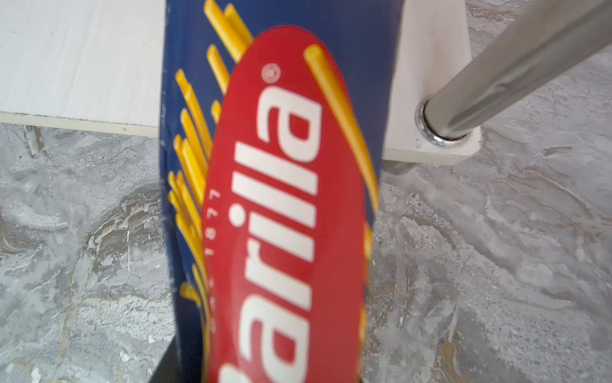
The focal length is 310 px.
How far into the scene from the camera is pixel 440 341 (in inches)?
9.22

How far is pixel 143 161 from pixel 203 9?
19.2 cm

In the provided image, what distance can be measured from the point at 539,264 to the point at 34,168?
0.378m

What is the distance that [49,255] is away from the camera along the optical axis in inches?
7.69

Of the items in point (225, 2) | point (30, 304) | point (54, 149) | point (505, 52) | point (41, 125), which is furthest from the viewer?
point (54, 149)

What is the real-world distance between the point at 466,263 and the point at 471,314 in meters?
0.031

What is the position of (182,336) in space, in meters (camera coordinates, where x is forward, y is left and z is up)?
(0.068, 0.028, -0.030)

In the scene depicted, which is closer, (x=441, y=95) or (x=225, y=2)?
(x=225, y=2)

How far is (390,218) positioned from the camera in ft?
0.805

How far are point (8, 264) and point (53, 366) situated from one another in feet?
0.246

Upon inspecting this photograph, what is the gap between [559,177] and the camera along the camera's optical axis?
274 millimetres

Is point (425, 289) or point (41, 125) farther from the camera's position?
point (425, 289)

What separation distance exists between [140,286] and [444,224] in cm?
22.2

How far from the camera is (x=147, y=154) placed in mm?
222

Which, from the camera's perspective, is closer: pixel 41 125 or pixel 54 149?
pixel 41 125

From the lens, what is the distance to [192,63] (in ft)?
0.203

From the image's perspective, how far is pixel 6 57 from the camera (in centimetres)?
15.4

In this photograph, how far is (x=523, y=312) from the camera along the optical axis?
24.8 cm

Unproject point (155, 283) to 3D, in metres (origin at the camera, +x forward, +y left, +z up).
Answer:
(0.206, 0.106, -0.061)

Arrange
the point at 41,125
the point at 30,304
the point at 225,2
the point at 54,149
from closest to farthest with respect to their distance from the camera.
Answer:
the point at 225,2, the point at 41,125, the point at 30,304, the point at 54,149

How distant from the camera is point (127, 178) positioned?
216 mm

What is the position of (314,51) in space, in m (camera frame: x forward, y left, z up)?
(0.055, -0.001, 0.024)

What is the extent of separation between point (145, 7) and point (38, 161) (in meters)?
0.143
